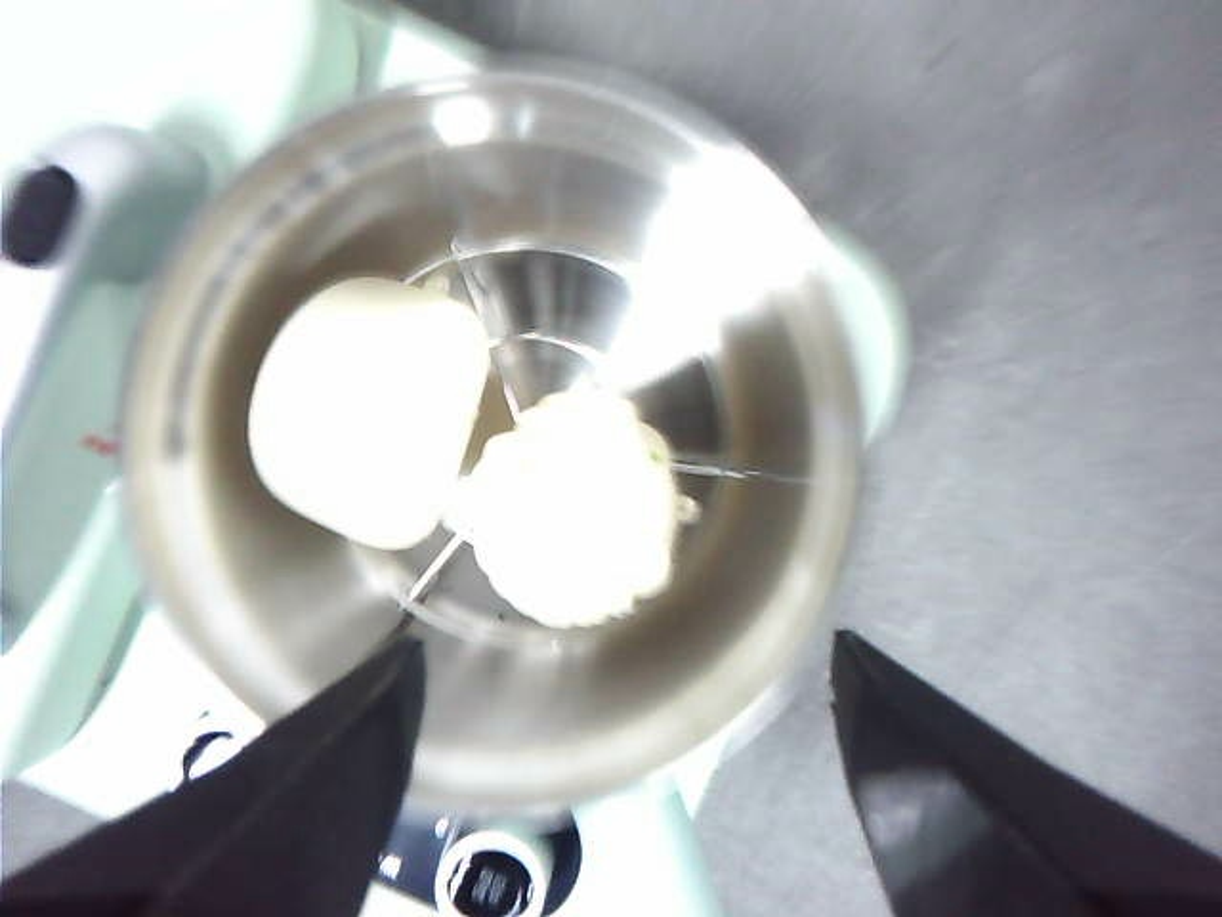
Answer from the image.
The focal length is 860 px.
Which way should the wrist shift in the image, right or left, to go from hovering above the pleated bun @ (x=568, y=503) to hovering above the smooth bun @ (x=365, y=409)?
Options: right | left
left
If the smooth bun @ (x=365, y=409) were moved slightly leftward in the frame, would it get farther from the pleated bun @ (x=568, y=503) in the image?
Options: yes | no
yes
